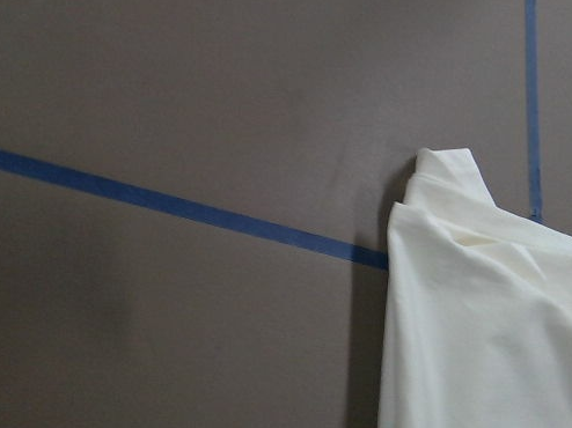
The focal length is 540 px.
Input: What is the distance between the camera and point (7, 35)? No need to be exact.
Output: 0.28 m
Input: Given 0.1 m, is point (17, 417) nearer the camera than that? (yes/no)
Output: no
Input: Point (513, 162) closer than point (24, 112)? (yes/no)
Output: no
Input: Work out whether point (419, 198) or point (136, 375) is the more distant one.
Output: point (419, 198)
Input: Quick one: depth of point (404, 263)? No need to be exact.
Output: 0.32 m
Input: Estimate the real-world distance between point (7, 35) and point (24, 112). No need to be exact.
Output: 0.05 m
